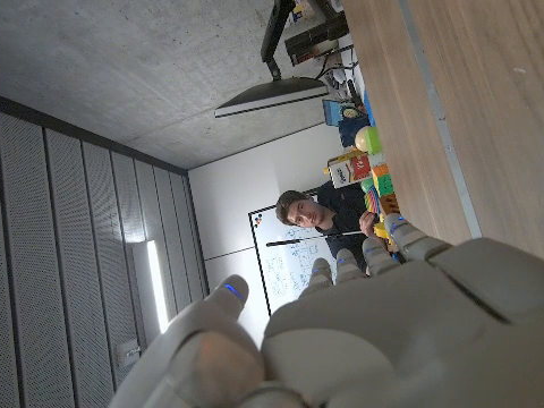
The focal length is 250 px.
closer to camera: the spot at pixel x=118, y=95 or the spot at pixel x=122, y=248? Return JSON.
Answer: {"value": "spot at pixel x=118, y=95"}
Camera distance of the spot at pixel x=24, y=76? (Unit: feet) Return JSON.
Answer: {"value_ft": 4}
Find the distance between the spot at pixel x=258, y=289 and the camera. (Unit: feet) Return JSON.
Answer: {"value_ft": 8}
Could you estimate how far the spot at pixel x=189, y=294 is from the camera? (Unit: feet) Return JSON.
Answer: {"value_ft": 7}
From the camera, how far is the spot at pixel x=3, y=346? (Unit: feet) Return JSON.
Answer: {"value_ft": 4}
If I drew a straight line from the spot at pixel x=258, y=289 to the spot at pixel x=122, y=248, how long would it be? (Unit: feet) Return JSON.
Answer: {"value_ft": 4}
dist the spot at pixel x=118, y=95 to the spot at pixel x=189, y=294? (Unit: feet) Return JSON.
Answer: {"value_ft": 5}
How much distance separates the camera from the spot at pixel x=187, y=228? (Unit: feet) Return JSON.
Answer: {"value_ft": 8}
